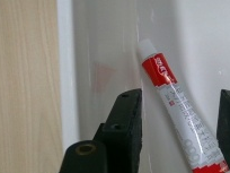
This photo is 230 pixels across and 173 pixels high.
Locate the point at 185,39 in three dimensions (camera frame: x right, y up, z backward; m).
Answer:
(0.066, 0.044, -0.222)

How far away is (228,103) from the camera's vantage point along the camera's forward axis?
0.285 feet

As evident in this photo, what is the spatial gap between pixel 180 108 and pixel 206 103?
29 millimetres

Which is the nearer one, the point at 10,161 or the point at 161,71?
the point at 161,71

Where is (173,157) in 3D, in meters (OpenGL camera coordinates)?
(0.051, -0.062, -0.208)

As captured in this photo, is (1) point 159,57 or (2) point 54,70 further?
(2) point 54,70

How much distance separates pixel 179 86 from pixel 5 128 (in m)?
0.174

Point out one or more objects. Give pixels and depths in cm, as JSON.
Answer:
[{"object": "red-and-white tube", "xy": [180, 113], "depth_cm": 19.7}]

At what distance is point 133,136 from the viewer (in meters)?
0.079

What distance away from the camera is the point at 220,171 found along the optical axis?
0.619 ft

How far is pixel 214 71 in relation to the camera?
0.691ft

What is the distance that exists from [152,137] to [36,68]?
0.439 ft

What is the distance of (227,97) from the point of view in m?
0.089

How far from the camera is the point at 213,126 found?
203 mm

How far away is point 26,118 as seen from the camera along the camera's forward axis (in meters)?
0.254

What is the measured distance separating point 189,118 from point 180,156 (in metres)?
0.036

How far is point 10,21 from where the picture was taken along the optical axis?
273mm
